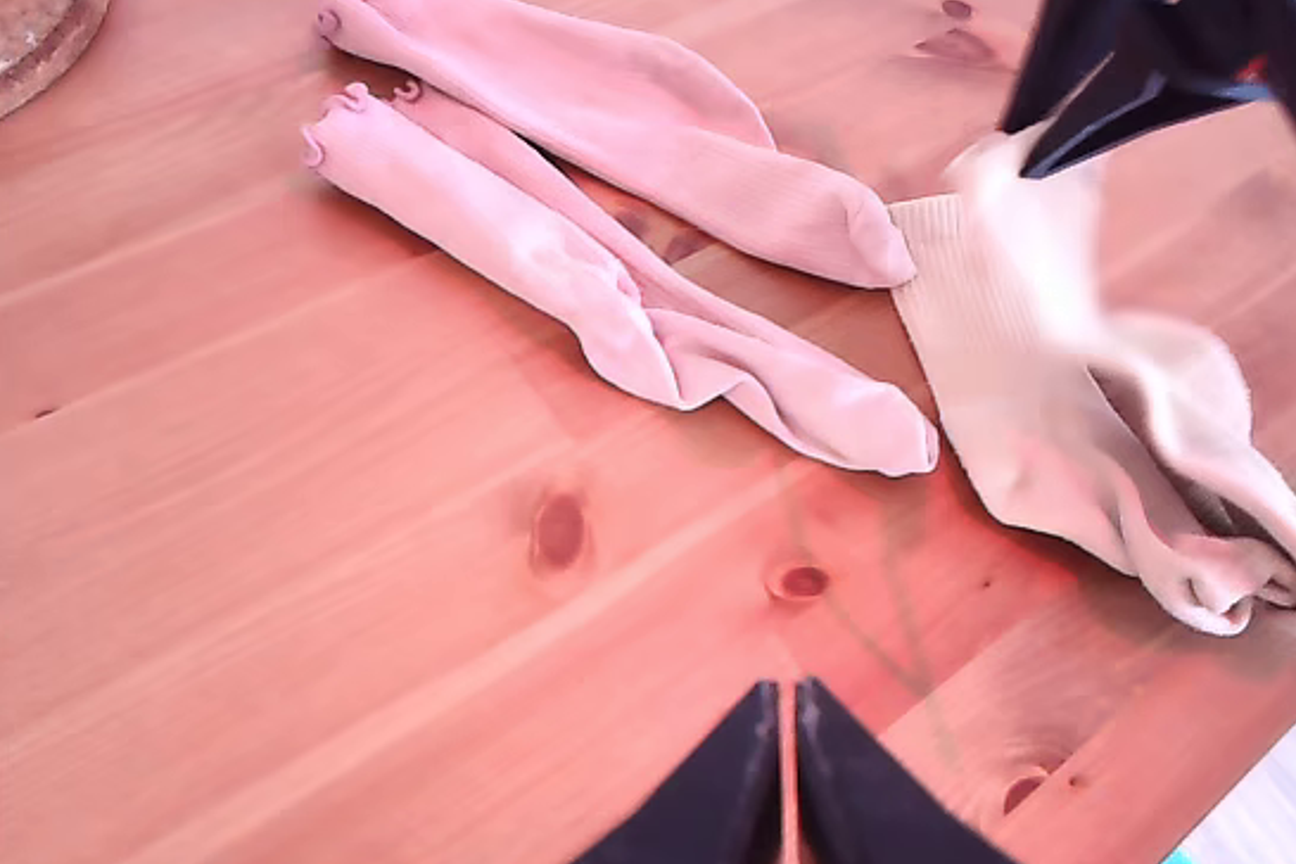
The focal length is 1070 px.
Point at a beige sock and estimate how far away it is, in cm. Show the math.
Location: (1097, 426)
Edge pixels: (935, 198), (1253, 610)
Size in pixels = sqrt((1253 - 935)^2 + (610 - 198)^2) = 520 px
Physical size: about 19.3 cm
Distance from the camera = focal length * physical size / size in pixels = 1070 * 19.3 / 520 = 39.7 cm
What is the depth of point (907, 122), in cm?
47.7
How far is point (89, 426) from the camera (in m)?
0.335
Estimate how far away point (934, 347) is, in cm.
40.8
